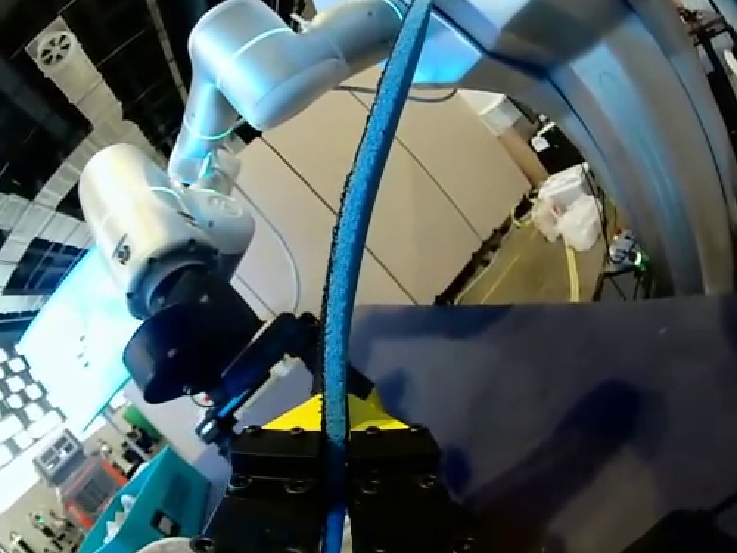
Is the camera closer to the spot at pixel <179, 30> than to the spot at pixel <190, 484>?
no

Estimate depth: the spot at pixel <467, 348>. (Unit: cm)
39 cm, roughly.

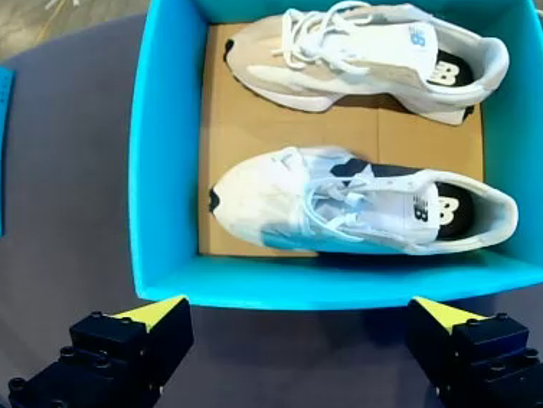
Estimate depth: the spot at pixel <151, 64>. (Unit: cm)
21 cm, roughly.

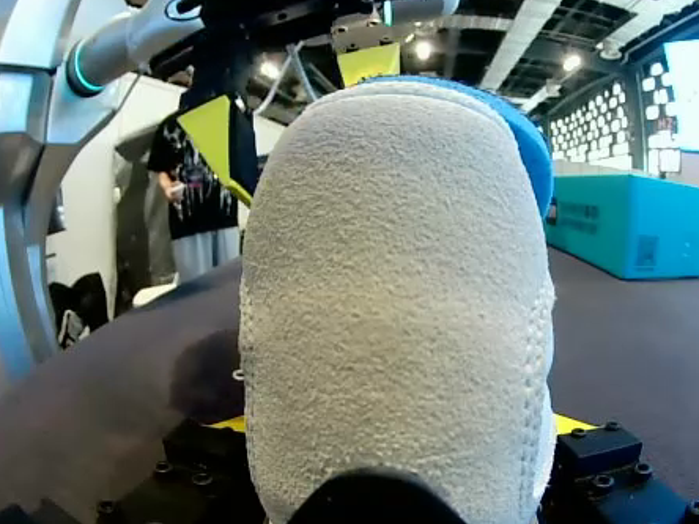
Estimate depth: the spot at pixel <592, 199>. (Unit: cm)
39 cm, roughly.

